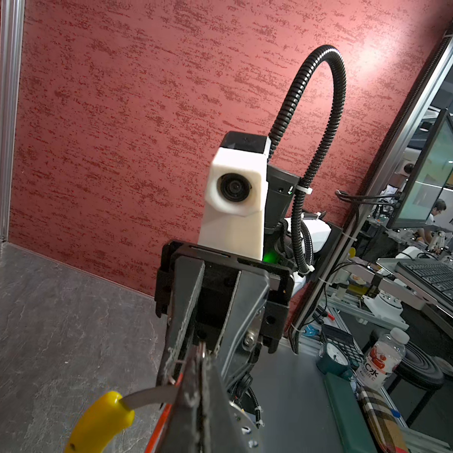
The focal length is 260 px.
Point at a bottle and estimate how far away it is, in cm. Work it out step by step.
Location: (386, 353)
Edge pixels: (362, 385), (403, 331)
Size in the image = sqrt((403 - 362)^2 + (385 - 331)^2) = 68 px
True size ≈ 18.1 cm
Depth = focal length * true size / size in the image = 260 * 18.1 / 68 = 69.2 cm
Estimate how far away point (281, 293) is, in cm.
18.6
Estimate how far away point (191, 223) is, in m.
0.781
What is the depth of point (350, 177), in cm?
69.6
